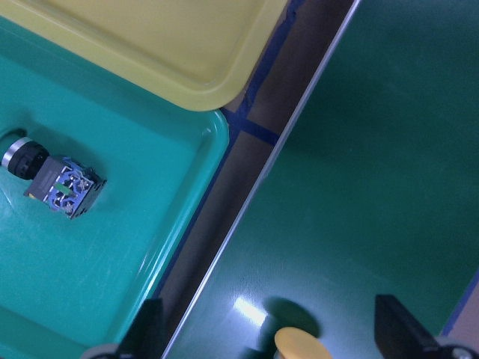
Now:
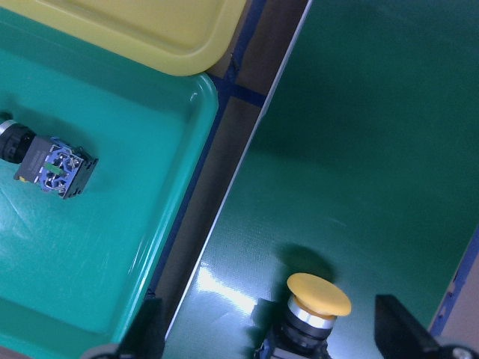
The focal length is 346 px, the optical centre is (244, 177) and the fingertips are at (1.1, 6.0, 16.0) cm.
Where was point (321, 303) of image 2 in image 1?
out of view
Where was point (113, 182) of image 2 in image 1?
[119, 203]
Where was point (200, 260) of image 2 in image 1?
[203, 286]
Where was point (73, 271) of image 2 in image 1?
[73, 285]
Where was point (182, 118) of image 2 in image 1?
[192, 148]
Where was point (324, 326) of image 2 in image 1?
out of view
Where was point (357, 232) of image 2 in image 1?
[346, 292]
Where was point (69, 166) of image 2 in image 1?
[79, 187]
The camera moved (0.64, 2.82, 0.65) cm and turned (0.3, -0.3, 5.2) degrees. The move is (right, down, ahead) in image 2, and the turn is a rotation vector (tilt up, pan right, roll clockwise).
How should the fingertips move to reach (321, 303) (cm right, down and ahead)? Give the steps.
In image 1: out of view, so can't triangulate
Estimated depth ≈ 19.6 cm
Right of the camera = (x - centre x) * depth / focal length = (321 - 244) * 19.6 / 346 = 4.4 cm
Down from the camera = (y - centre y) * depth / focal length = (303 - 177) * 19.6 / 346 = 7.1 cm
From the fingertips = (right, down, depth) - fingertips = (4.4, 7.1, 19.6) - (1.1, 6.0, 16.0) = (3.3, 1.1, 3.6) cm
Between the fingers? no
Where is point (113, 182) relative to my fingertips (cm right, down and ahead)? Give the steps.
In image 1: (119, 203)
Lens distortion: small
Without the rotation = (119, 203) rotated by (-0.3, 0.3, -5.2) degrees = (124, 216)
Parallax in y = 216 - 182 = 34 px
Pixels from centre = 216 - 177 = 39 px
Depth = (focal length * move down - pixels from centre * move ahead) / parallax = (346 * 2.82 - 39 * 0.65) / 34 = (975.72 - 25.35) / 34 = 950.37 / 34 = 28.0 cm
Right of the camera = (x - centre x) * depth / focal length = (113 - 244) * 28.0 / 346 = -10.6 cm
Down from the camera = (y - centre y) * depth / focal length = (182 - 177) * 28.0 / 346 = 0.4 cm
From the fingertips = (right, down, depth) - fingertips = (-10.6, 0.4, 28.0) - (1.1, 6.0, 16.0) = (-11.7, -5.6, 12.0) cm
Between the fingers? no
